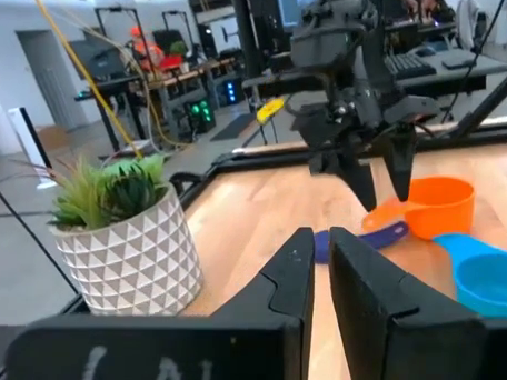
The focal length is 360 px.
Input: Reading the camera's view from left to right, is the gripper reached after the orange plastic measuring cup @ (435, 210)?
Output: No.
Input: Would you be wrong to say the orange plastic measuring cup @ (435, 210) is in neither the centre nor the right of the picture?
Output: Yes.
